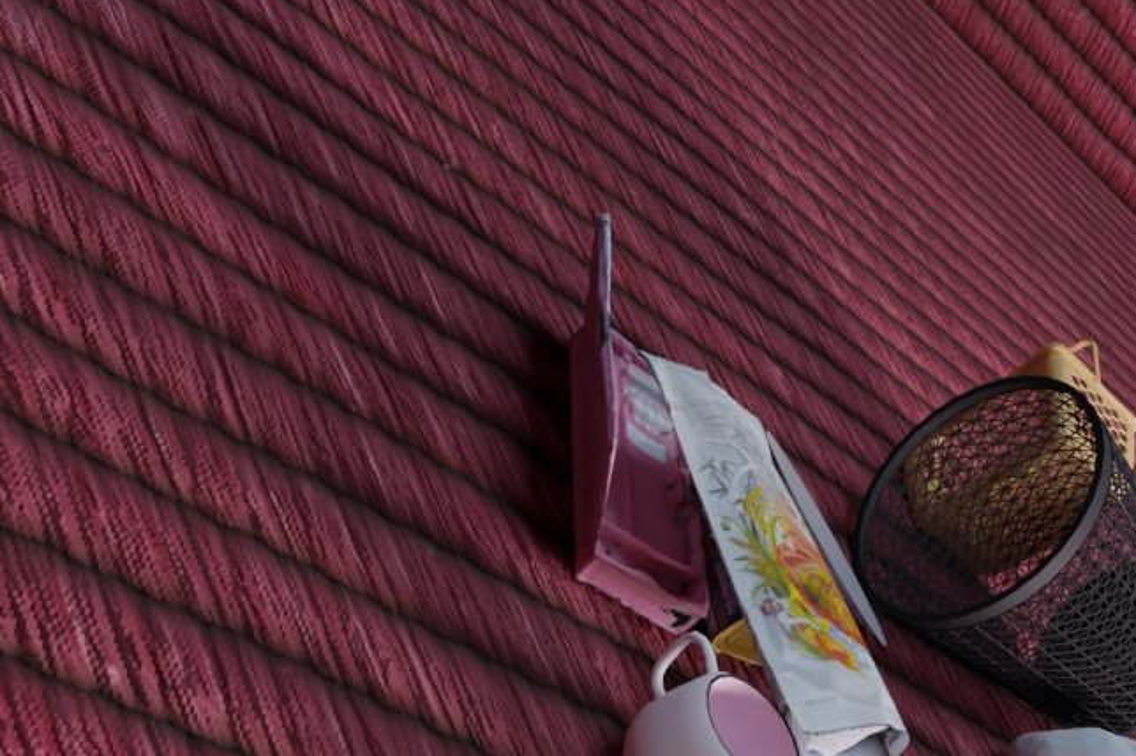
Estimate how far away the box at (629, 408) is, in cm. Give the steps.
Edges: (608, 215), (642, 615)
True size ≈ 25.0 cm
Size in pixels = √((642 - 608)² + (615 - 215)²) = 401 px
Focal length ≈ 1620 px
Distance from the camera = focal length × true size / size in pixels = 1620 × 25.0 / 401 = 101.0 cm
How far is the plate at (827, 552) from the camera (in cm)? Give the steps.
Edges: (769, 433), (881, 646)
True size ≈ 17.0 cm
Size in pixels = √((881 - 769)² + (646 - 433)²) = 241 px
Distance from the camera = focal length × true size / size in pixels = 1620 × 17.0 / 241 = 114.3 cm
